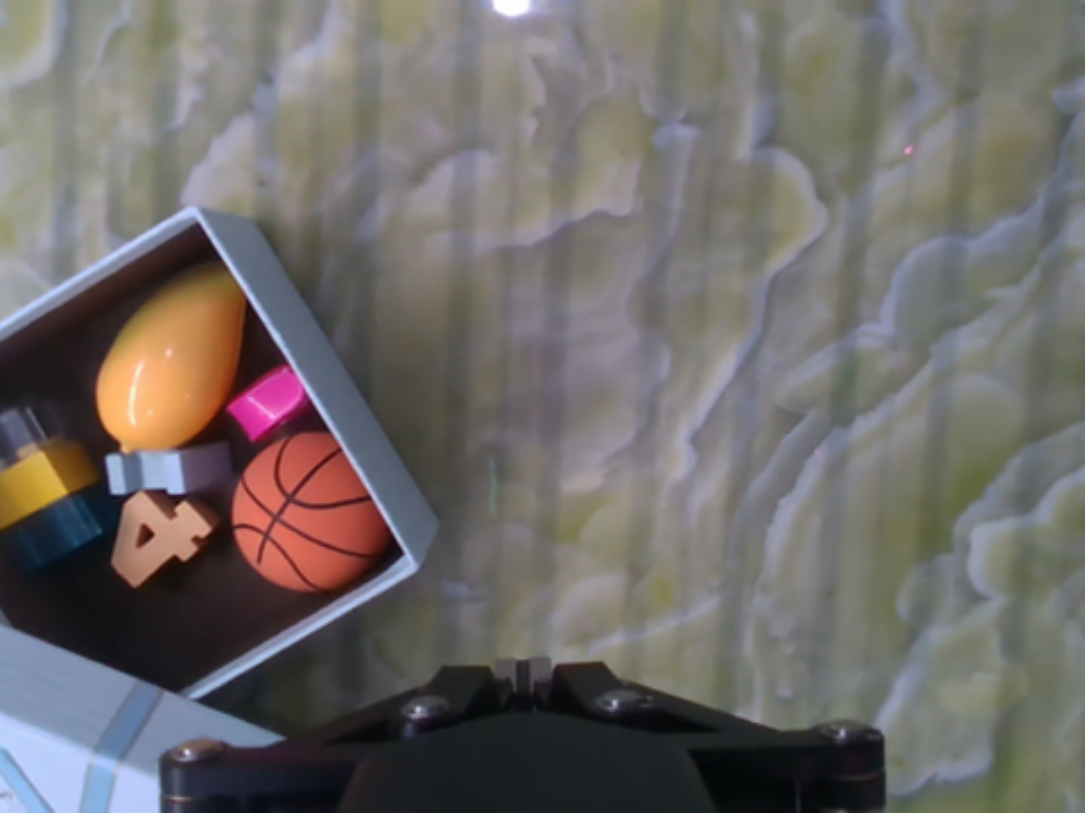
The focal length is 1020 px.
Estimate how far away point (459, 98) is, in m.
0.406
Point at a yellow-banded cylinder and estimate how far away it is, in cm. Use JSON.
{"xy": [30, 482], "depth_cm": 38.8}
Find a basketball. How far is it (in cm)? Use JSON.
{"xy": [310, 511], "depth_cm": 36.3}
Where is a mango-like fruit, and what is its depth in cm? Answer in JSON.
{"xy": [168, 362], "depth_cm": 38.3}
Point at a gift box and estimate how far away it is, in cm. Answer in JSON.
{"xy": [152, 452], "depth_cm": 39.5}
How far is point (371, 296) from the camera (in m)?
0.415
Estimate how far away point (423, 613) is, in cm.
43.0
